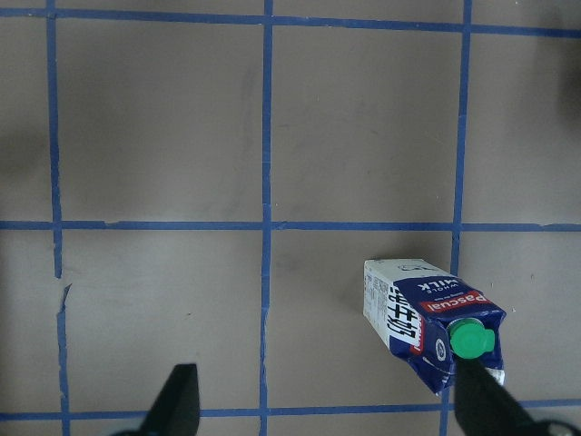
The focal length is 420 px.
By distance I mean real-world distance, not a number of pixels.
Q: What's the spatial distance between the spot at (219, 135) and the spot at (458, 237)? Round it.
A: 13 inches
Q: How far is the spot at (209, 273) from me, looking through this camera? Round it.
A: 20 inches
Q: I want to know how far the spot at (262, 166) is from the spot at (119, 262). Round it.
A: 8 inches
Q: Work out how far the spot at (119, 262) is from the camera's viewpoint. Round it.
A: 20 inches
